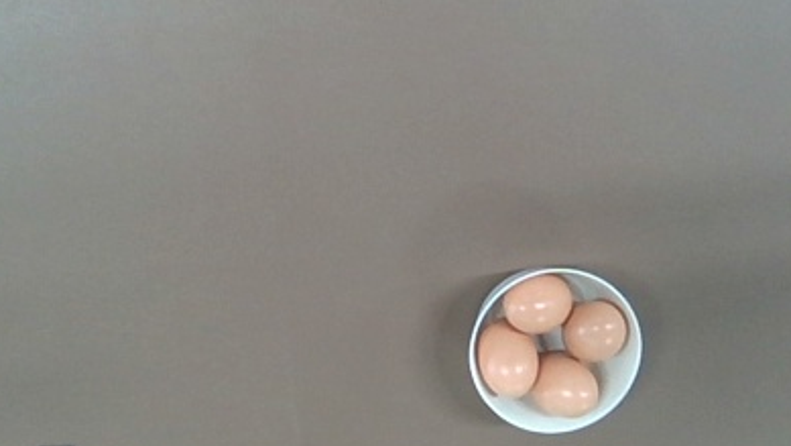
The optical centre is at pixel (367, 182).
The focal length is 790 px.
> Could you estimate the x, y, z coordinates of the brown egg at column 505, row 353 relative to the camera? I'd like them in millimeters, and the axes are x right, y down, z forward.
(94, 116, 533)
